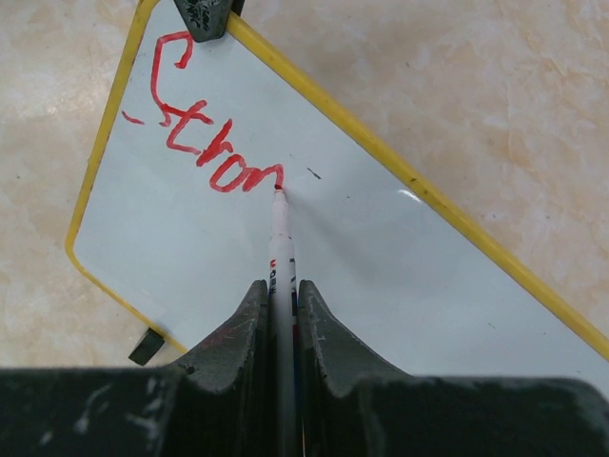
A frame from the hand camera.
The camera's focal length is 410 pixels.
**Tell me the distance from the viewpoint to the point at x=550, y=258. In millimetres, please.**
It's roughly 373 mm from the lens.

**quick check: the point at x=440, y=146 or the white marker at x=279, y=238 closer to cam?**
The white marker at x=279, y=238, it seems.

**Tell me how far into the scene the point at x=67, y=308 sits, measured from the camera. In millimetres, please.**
It's about 297 mm away.

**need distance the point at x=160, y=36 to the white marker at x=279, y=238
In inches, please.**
Close to 3.7 in.

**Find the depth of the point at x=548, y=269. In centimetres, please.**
Roughly 37.3 cm.

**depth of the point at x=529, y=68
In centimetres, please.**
Around 37.8 cm.

